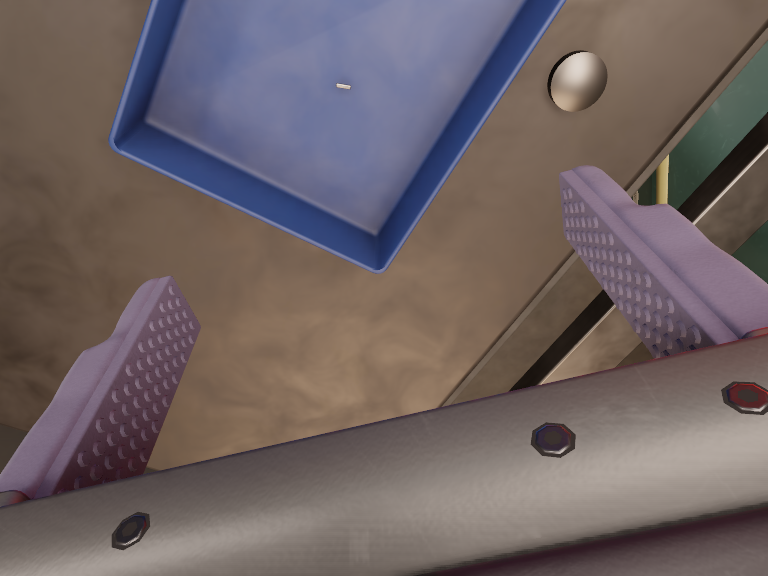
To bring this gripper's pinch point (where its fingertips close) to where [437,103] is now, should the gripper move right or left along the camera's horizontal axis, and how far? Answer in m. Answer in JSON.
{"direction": "right", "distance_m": 0.043}

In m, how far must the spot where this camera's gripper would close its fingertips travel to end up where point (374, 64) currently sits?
0.256

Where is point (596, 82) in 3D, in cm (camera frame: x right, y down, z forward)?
(14.9, -14.4, 37.0)

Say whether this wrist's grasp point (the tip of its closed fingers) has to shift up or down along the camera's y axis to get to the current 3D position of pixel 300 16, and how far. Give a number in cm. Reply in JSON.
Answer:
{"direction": "up", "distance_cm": 16.8}

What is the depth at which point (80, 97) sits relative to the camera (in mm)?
370

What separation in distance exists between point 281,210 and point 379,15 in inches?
5.76

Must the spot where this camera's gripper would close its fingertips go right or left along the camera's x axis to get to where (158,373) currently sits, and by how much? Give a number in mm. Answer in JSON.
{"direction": "left", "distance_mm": 51}

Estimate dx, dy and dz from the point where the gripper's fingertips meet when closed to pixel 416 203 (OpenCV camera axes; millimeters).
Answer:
(28, -51, 226)

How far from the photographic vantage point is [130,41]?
1.156ft

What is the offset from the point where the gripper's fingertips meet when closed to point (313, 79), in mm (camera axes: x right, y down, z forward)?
(-44, -135, 215)

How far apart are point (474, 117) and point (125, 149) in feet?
0.733

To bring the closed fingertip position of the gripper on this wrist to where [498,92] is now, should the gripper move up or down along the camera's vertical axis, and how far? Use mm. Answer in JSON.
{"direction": "up", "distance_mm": 110}

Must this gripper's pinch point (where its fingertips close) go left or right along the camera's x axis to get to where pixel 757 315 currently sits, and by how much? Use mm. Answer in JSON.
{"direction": "right", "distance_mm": 62}

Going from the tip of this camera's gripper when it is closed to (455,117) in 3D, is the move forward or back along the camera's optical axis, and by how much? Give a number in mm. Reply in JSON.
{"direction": "forward", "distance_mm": 227}

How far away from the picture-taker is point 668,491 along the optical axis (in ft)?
0.165

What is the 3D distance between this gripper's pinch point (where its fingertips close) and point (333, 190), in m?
0.271

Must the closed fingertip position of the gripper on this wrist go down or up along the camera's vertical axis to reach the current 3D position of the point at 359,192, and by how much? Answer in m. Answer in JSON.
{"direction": "up", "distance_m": 0.065}

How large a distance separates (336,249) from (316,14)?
0.155 meters

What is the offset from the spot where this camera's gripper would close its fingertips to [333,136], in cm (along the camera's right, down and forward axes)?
(-3.2, -10.2, 23.7)

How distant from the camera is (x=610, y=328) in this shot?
1.728 feet
